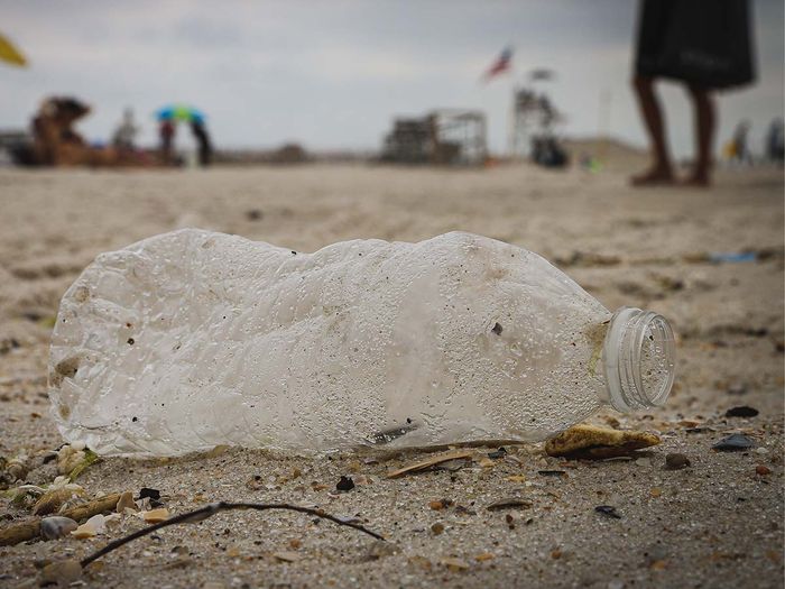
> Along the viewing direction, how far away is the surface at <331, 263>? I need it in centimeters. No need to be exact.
38 centimeters
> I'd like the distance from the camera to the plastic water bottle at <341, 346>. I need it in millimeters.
356 millimeters
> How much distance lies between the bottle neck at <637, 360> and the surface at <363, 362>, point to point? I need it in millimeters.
78 millimeters
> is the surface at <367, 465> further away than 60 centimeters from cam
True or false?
False
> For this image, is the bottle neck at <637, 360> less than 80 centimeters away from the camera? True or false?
True
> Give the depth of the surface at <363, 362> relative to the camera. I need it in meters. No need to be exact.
0.35 meters
